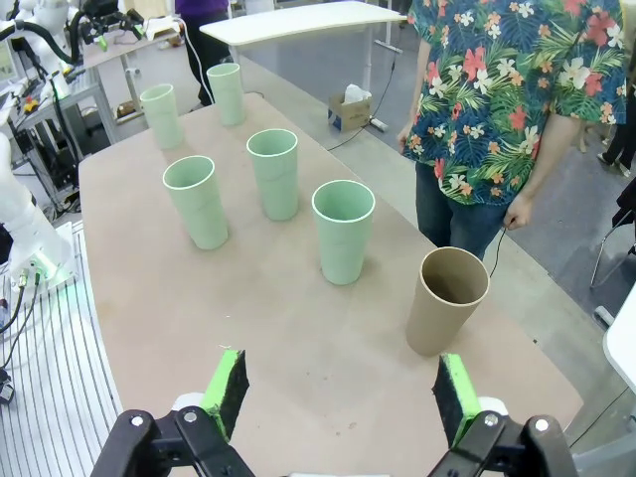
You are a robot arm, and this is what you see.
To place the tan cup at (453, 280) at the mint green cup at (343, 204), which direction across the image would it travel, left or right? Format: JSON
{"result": "left"}
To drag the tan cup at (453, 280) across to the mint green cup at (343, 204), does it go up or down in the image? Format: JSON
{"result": "up"}
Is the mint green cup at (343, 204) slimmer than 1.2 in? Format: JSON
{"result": false}
